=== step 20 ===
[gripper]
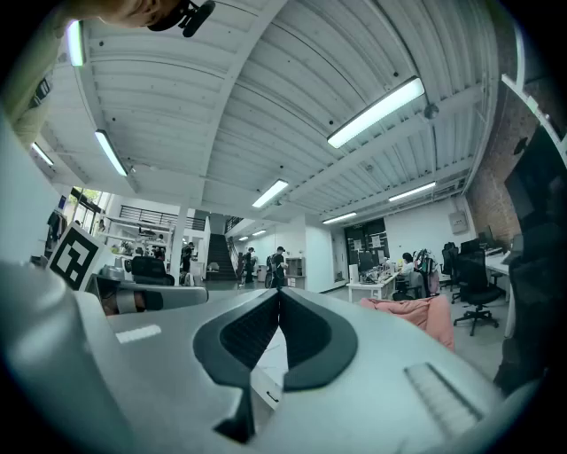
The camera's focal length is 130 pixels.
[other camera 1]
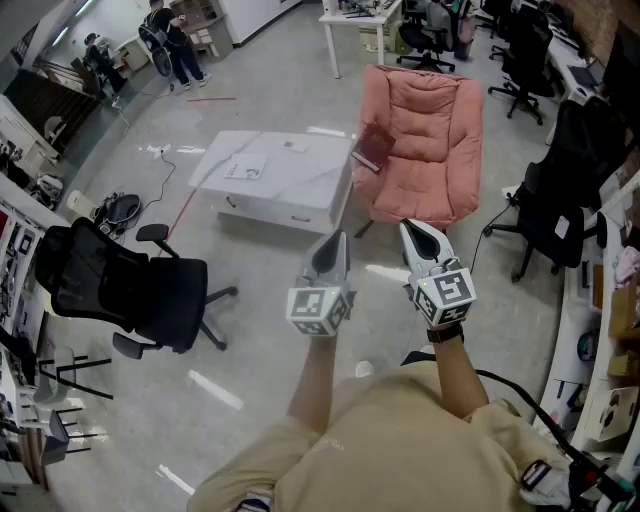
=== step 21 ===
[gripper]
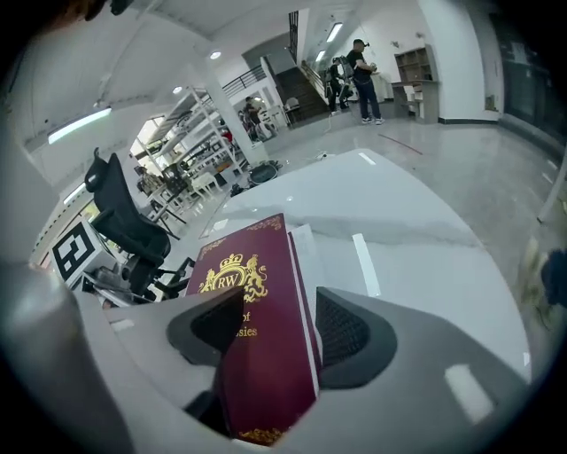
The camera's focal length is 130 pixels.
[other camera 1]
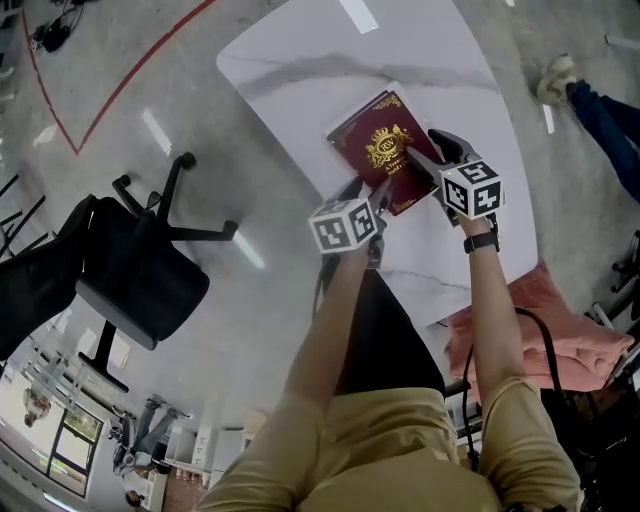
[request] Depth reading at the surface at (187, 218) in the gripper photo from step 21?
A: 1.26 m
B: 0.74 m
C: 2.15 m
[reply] C: 2.15 m
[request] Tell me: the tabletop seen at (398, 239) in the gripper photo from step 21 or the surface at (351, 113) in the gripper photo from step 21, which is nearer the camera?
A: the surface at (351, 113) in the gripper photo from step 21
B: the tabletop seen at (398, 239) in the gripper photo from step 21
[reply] B: the tabletop seen at (398, 239) in the gripper photo from step 21
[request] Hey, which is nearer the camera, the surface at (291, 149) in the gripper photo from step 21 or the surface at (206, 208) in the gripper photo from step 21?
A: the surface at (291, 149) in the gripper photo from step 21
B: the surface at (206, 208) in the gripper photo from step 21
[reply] B: the surface at (206, 208) in the gripper photo from step 21
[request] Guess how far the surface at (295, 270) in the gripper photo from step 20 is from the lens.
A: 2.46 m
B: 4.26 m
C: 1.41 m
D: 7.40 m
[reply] B: 4.26 m
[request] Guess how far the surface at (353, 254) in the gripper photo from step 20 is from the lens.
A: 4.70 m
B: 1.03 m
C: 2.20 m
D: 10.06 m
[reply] A: 4.70 m
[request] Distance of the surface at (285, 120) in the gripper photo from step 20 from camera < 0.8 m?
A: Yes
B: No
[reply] B: No
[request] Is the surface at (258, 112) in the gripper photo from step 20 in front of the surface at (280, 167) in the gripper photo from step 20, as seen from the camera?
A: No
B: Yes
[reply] B: Yes
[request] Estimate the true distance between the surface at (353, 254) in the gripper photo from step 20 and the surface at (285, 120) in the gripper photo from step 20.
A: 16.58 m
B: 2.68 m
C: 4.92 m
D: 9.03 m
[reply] C: 4.92 m
